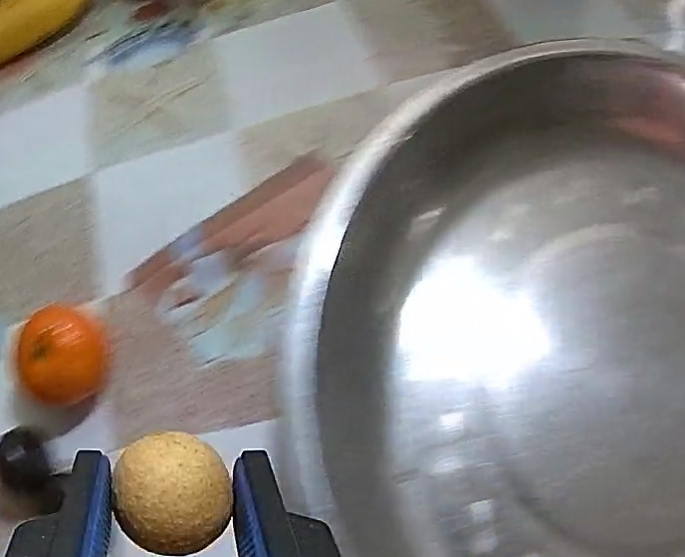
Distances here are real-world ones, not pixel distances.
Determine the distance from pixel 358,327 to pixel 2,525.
15.3 cm

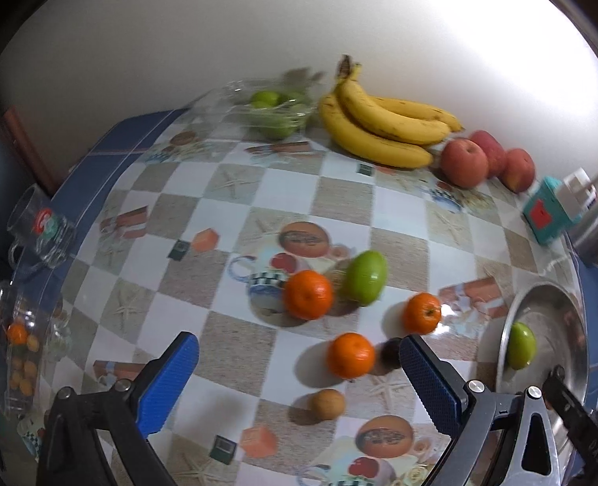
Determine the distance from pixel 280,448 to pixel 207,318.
13.3 cm

